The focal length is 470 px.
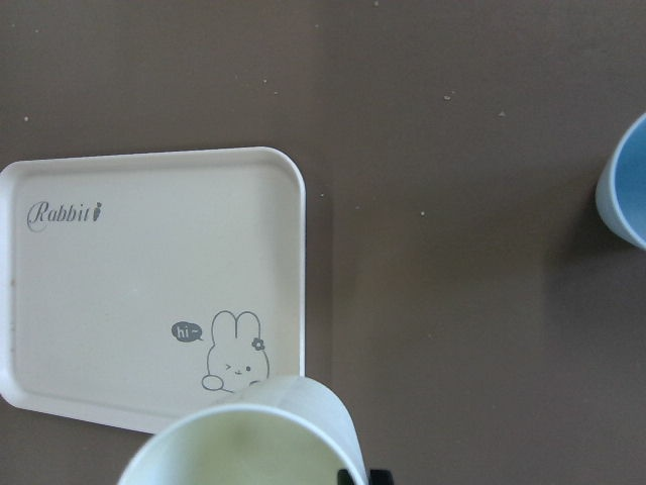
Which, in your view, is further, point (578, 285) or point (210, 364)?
point (210, 364)

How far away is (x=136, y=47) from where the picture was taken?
0.388 m

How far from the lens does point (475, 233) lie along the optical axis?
299 millimetres

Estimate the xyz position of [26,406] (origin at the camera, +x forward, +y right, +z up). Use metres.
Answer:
(0.422, -0.270, -0.151)

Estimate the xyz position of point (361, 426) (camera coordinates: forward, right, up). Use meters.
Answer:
(0.324, 0.026, -0.129)

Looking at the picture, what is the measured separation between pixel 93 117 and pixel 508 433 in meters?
0.404

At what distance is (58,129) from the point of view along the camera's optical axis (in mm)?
416

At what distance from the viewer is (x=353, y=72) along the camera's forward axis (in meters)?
0.326

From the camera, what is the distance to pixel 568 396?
28.1cm

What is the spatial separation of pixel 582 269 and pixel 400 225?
0.371ft

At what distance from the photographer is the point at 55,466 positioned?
16.45 inches

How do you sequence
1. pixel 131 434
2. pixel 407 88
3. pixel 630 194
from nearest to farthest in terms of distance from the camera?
1. pixel 630 194
2. pixel 407 88
3. pixel 131 434

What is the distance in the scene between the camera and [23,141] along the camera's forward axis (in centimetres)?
43.0

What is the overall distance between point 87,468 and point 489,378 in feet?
1.142

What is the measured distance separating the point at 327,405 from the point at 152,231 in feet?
0.769

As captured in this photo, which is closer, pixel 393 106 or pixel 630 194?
pixel 630 194

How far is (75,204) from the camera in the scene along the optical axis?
40.8cm

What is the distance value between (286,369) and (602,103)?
0.268 metres

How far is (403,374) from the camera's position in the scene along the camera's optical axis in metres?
0.315

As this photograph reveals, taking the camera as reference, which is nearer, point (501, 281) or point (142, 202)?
point (501, 281)

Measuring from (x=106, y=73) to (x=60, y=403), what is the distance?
292 millimetres

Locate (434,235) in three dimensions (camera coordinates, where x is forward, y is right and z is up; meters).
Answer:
(0.308, 0.073, 0.003)

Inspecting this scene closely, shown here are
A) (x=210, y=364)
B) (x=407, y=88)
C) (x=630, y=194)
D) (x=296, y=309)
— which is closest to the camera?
(x=630, y=194)
